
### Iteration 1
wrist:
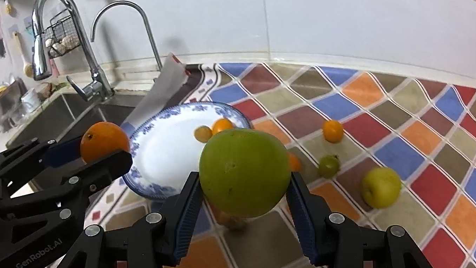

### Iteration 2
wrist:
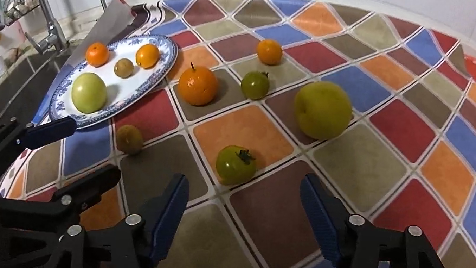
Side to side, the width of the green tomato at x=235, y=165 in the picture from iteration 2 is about 3 cm.
